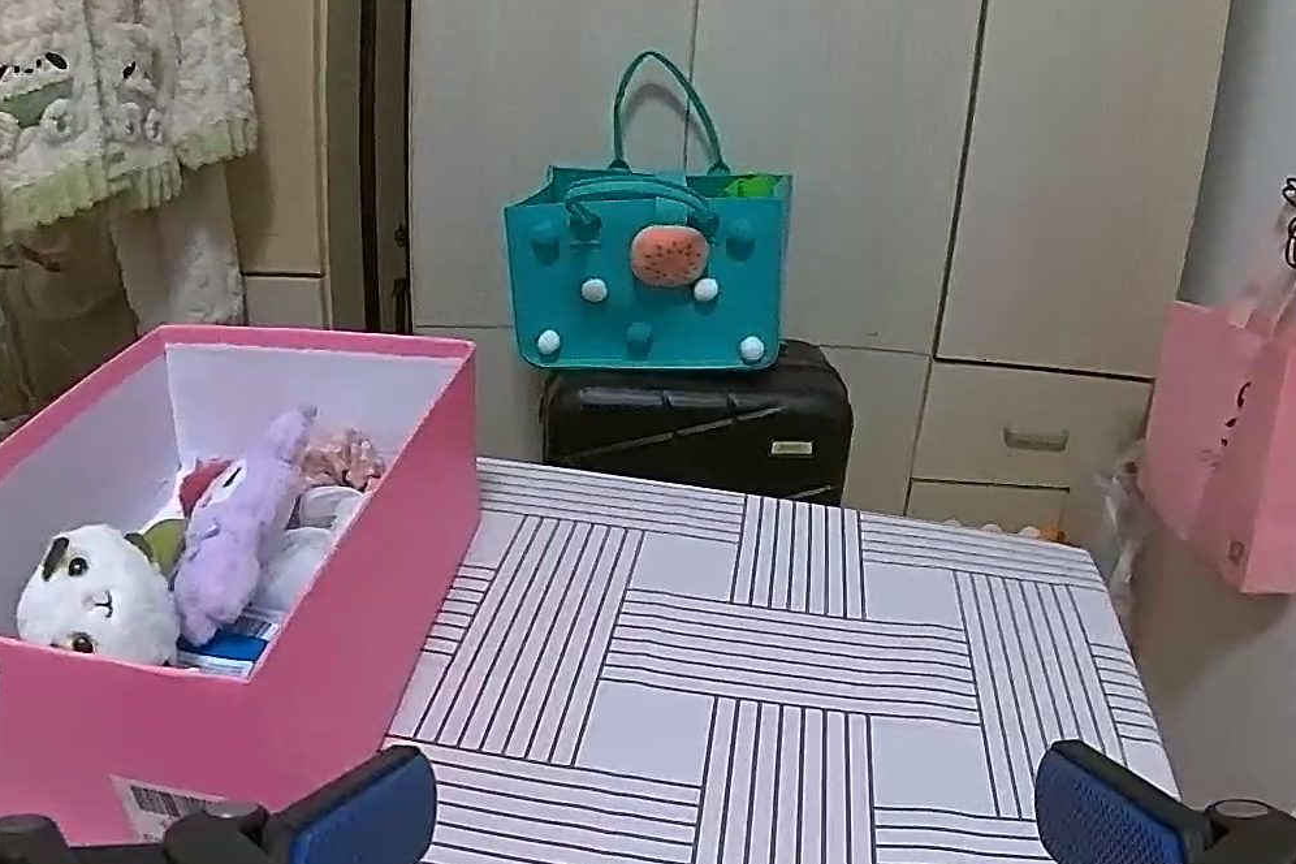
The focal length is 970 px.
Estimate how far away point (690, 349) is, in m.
1.068
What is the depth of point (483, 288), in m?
1.204
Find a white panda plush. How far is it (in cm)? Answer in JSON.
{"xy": [95, 605], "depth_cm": 31.9}
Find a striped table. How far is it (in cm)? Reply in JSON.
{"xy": [785, 675], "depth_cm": 46.2}
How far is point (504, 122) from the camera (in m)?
1.096
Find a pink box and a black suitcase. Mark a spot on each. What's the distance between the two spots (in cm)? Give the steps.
Pink box: at (225, 715), depth ≈ 26.0 cm
Black suitcase: at (700, 422), depth ≈ 107.1 cm
Difference in the image plane ≈ 21.6 cm
Depth difference = 107.1 - 26.0 = 81.1 cm
Straight-line distance = √(difference in the image plane² + depth difference²) = √(21.6² + 81.1²) = 83.9 cm
